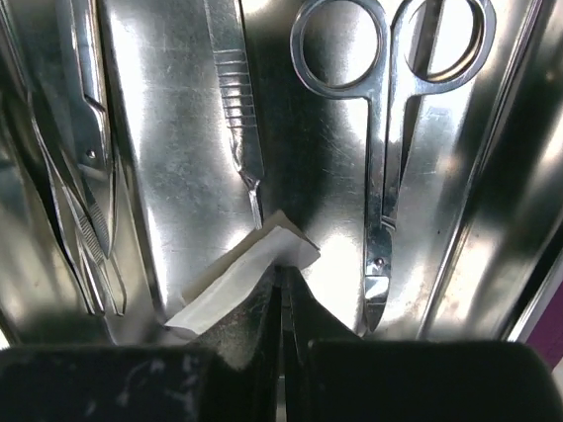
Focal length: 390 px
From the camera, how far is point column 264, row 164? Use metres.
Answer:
The depth is 0.130 metres.
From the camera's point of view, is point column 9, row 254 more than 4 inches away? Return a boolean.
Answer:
True
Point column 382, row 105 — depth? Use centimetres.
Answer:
Point column 382, row 105 sits about 11.5 centimetres away.
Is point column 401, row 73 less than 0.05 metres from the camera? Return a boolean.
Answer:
False
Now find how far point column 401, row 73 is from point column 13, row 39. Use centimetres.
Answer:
Just about 11.1 centimetres.
